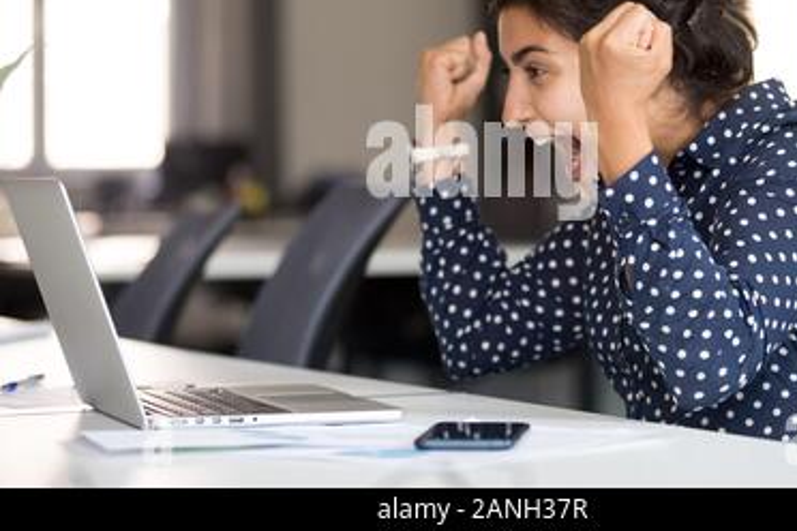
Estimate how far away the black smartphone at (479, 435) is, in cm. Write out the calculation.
Opposite edges: (419, 436), (524, 435)
Real size across the view ≈ 10.0 cm
Size in the image = √((524 - 419)² + (436 - 435)²) = 105 px
Focal length ≈ 2750 px
Depth = focal length × real size / size in the image = 2750 × 10.0 / 105 = 261.9 cm
